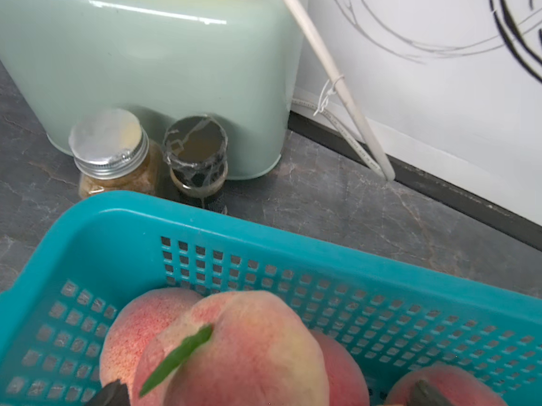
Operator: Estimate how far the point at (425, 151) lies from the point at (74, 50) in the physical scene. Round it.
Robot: 35 cm
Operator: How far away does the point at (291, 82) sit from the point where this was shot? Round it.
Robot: 24 cm
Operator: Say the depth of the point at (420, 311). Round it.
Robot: 19 cm
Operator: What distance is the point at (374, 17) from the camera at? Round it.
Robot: 30 cm
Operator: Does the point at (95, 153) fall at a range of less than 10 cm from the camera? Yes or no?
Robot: no
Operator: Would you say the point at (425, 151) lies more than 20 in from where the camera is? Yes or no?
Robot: no
